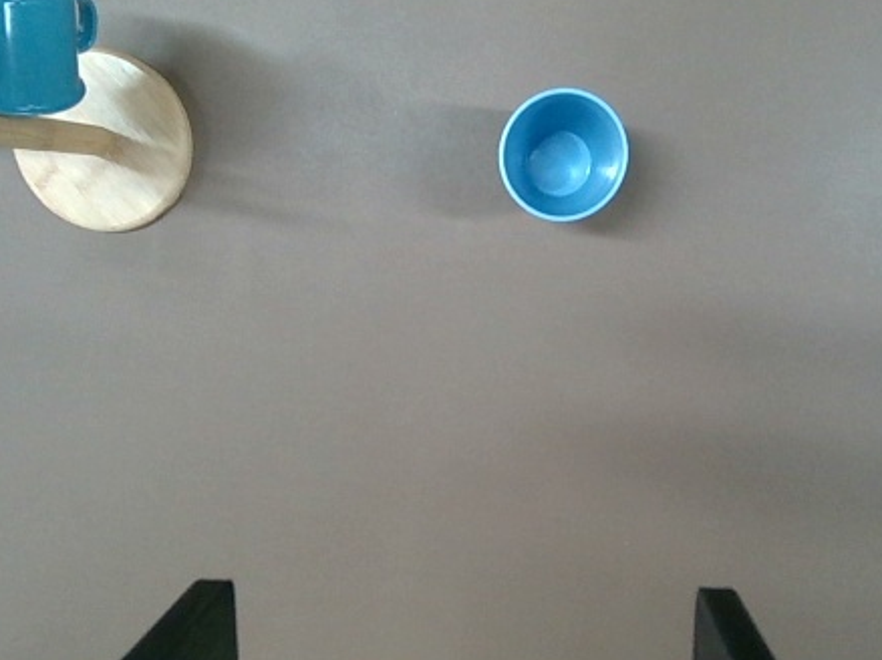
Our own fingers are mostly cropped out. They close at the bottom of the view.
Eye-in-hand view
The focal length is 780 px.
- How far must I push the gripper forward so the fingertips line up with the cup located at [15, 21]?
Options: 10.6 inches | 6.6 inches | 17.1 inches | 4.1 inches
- 10.6 inches
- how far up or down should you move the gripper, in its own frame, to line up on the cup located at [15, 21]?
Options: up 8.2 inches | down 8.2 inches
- up 8.2 inches
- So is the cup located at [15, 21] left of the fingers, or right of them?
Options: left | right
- left
